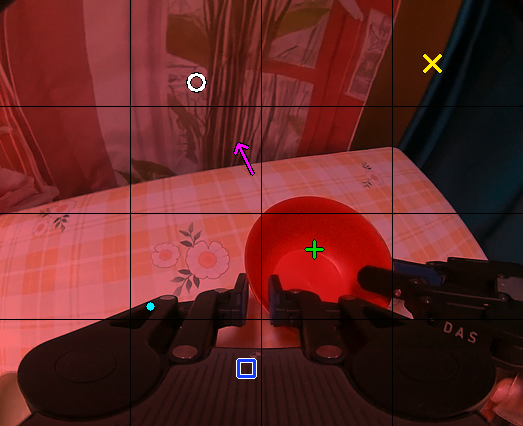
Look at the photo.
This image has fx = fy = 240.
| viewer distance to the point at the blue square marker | 2.1 inches |
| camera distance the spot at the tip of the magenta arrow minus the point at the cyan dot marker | 10.2 inches |
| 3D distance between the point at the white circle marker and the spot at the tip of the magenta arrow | 4.5 inches |
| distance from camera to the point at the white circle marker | 9.8 inches |
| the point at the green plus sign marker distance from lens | 8.2 inches |
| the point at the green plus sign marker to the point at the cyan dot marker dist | 6.2 inches |
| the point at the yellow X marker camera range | 12.8 inches |
